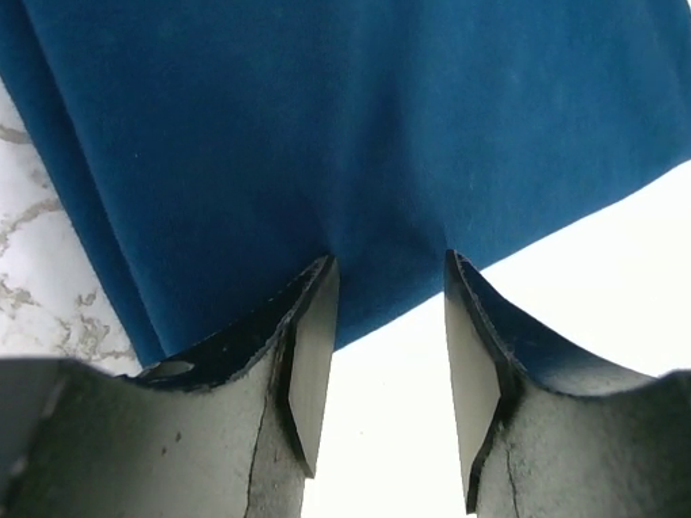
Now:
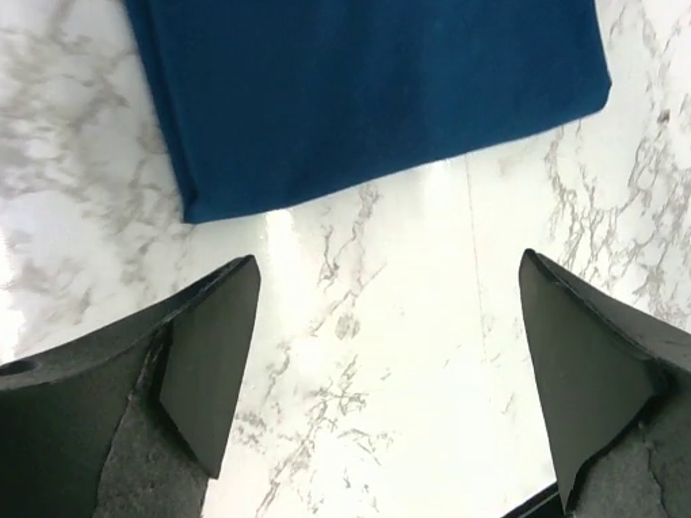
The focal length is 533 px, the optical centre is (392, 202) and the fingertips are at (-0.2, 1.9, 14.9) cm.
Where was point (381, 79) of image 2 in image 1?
[438, 166]
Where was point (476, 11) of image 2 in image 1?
[559, 48]
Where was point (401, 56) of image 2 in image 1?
[465, 127]
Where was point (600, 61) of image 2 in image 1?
out of view
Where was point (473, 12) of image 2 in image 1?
[556, 51]
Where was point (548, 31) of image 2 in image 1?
[641, 64]
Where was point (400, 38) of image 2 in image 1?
[463, 102]
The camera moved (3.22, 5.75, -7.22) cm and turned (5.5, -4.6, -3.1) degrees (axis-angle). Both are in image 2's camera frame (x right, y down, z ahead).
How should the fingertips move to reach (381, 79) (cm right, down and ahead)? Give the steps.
Match in image 1: (438, 166)
Lens distortion: small
Without the rotation = (438, 166) rotated by (-5.5, 4.6, 3.1) degrees = (482, 221)
Disparity in y = 221 - 79 = 142 px
Pixels from centre = 221 - 202 = 19 px
Depth = (focal length * move down - pixels from centre * move ahead) / disparity = (533 * 5.75 - 19 * (-7.22)) / 142 = (3064.75 - (-137.18)) / 142 = 3201.93 / 142 = 22.5 cm
Right of the camera = (x - centre x) * depth / focal length = (381 - 392) * 22.5 / 533 = -0.5 cm
Down from the camera = (y - centre y) * depth / focal length = (79 - 202) * 22.5 / 533 = -5.2 cm
Offset = (right, down, depth) - fingertips = (-0.5, -5.2, 22.5) - (-0.2, 1.9, 14.9) = (-0.3, -7.1, 7.6) cm
Between the fingers? no
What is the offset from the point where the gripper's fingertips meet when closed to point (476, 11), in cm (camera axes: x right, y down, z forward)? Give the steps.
Match in image 1: (559, 48)
Lens distortion: small
Without the rotation = (559, 48) rotated by (-5.5, 4.6, 3.1) degrees = (610, 109)
Disparity in x = 610 - 476 = 134 px
Pixels from centre = 610 - 392 = 218 px
Depth = (focal length * move right - pixels from centre * move ahead) / disparity = (533 * 3.22 - 218 * (-7.22)) / 134 = (1716.26 - (-1573.96)) / 134 = 3290.22 / 134 = 24.6 cm
Right of the camera = (x - centre x) * depth / focal length = (476 - 392) * 24.6 / 533 = 3.9 cm
Down from the camera = (y - centre y) * depth / focal length = (11 - 202) * 24.6 / 533 = -8.8 cm
Offset = (right, down, depth) - fingertips = (3.9, -8.8, 24.6) - (-0.2, 1.9, 14.9) = (4.1, -10.7, 9.7) cm
Between the fingers? no
